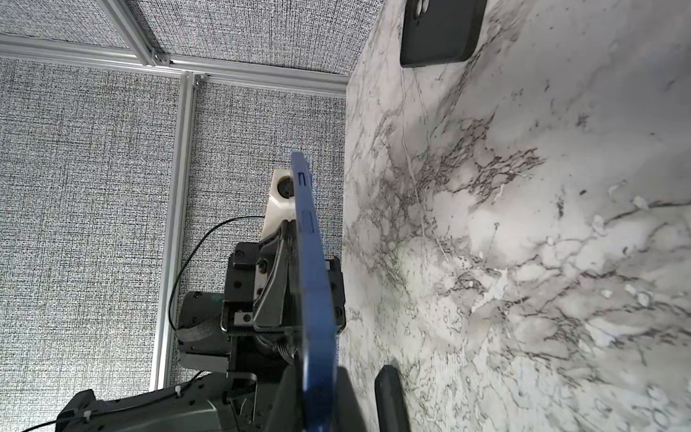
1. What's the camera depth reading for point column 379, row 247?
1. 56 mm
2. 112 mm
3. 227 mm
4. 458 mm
4.
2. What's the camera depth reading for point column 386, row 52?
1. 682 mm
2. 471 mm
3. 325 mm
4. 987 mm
2.
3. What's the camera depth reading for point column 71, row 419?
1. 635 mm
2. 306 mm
2.
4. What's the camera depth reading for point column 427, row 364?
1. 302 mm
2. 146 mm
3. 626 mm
1.
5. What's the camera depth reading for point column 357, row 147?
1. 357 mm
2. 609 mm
2.
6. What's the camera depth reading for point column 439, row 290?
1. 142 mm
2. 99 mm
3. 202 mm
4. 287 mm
4.
